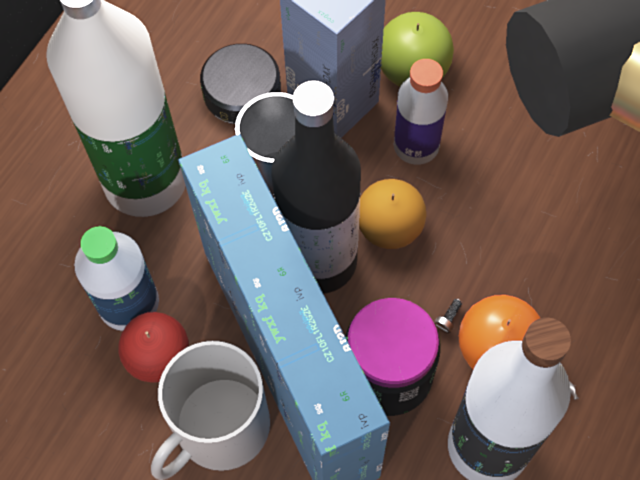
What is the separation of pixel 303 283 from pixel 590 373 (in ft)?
1.097

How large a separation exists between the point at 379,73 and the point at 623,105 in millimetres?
391

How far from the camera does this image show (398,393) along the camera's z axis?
0.911 m

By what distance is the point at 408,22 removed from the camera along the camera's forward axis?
1.082 m

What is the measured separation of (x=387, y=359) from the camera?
90.3 centimetres

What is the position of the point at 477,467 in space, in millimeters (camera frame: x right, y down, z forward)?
(137, 198, 909)

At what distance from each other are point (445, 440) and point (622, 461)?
163mm

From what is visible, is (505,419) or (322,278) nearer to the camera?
(505,419)

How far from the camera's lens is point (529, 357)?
27.72 inches

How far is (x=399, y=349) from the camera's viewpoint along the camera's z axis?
906mm

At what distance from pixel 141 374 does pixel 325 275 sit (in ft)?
0.639

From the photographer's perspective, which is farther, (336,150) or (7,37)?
(7,37)

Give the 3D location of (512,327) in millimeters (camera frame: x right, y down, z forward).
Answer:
(173, 79, 942)

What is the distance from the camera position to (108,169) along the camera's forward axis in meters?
0.988

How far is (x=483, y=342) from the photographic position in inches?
37.18

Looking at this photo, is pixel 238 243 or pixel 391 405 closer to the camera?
pixel 238 243

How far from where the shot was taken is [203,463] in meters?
0.950
